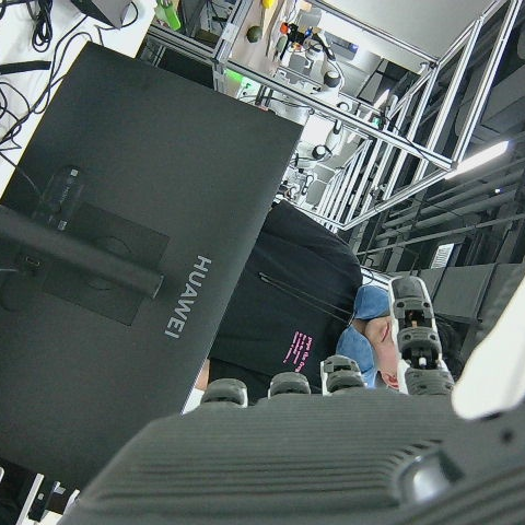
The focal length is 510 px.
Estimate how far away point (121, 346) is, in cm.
62.3
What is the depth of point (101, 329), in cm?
62.2
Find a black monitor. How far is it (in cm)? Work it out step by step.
Location: (158, 170)
Edges: (20, 464), (187, 81)
Apparent span = √((187 − 20)² + (464 − 81)²) = 418 px
True span ≈ 52.1 cm
Distance from the camera = focal length × true span / apparent span = 510 × 52.1 / 418 = 63.6 cm
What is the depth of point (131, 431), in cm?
61.7
